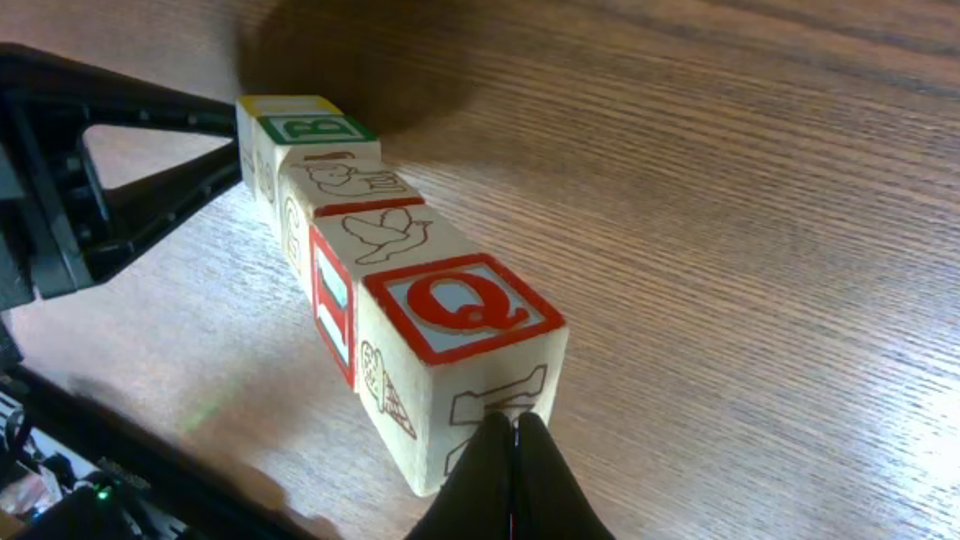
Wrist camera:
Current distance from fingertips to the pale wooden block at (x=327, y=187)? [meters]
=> 0.078
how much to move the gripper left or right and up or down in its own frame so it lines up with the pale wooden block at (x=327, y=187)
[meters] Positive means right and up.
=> (-0.046, 0.028)
